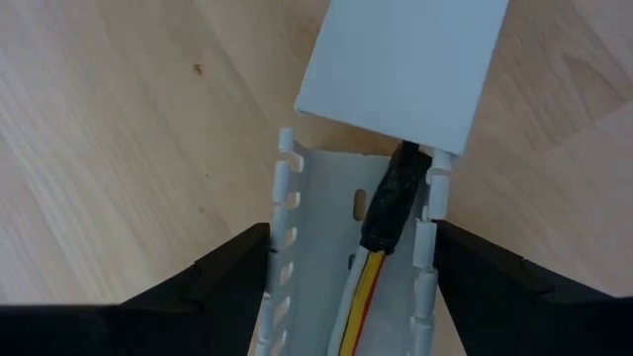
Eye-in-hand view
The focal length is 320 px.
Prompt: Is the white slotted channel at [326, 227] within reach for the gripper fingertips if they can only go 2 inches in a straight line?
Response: Yes

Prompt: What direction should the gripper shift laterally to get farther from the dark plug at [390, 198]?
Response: Left

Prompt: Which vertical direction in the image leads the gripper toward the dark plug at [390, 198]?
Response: Up

